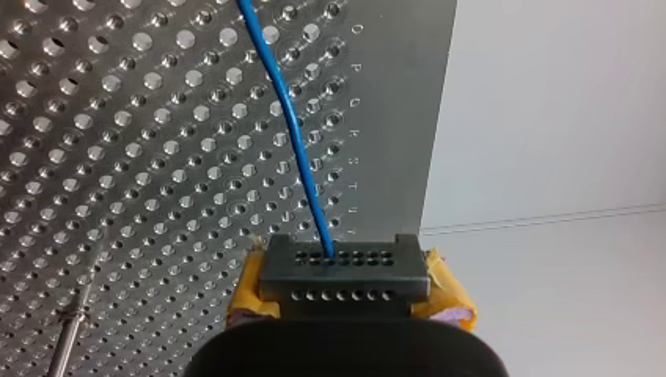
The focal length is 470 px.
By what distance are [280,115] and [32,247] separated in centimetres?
18.0

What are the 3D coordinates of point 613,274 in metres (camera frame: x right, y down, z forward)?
(0.686, 0.179, 1.172)

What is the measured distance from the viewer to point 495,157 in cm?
116.2

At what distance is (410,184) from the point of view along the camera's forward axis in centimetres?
30.3

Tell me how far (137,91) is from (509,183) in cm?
112.7

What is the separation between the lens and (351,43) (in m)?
0.24

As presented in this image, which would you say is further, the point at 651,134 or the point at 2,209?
the point at 651,134

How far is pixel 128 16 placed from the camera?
0.21m

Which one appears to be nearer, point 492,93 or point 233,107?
point 233,107

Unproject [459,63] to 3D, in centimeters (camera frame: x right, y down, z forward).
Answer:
(25.5, -28.3, 97.3)

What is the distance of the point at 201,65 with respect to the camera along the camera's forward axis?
23.4cm

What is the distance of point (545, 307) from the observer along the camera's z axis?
1.10 metres

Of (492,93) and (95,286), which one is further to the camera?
(492,93)

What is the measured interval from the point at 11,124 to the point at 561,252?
4.112 ft

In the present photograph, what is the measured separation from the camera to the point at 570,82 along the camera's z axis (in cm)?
104.8

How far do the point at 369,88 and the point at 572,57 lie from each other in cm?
92.9

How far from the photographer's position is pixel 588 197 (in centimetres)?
129.1
